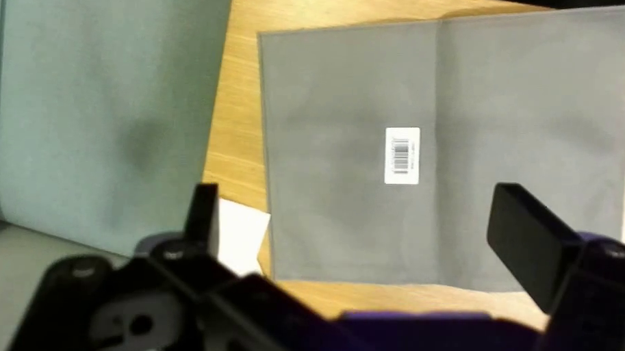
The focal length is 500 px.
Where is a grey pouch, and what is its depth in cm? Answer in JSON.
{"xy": [474, 124], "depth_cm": 48.0}
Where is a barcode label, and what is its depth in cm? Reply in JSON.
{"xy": [402, 155], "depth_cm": 49.7}
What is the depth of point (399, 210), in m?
0.507
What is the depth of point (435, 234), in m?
0.506
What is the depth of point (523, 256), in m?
0.139
